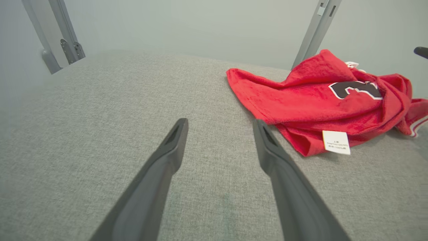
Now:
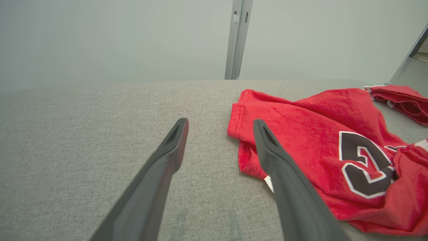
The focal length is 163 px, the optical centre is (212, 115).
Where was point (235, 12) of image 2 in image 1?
[321, 4]
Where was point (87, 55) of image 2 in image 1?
[170, 29]
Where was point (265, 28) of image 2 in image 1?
[352, 26]
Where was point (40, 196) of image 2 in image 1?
[158, 131]
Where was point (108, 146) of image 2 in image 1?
[205, 106]
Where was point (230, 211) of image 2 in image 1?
[316, 187]
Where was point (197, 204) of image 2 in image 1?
hidden
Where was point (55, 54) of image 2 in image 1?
[145, 24]
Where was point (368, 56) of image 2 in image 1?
out of view
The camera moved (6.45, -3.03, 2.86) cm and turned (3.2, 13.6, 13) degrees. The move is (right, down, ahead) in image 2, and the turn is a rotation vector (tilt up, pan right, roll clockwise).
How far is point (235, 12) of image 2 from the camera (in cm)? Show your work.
Same point in image 1: (321, 4)
Lens distortion: too large to triangulate
Estimated depth ≈ 60.2 cm
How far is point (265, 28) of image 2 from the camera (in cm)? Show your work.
Same point in image 1: (352, 26)
Lens distortion: too large to triangulate
Estimated depth ≈ 65.4 cm
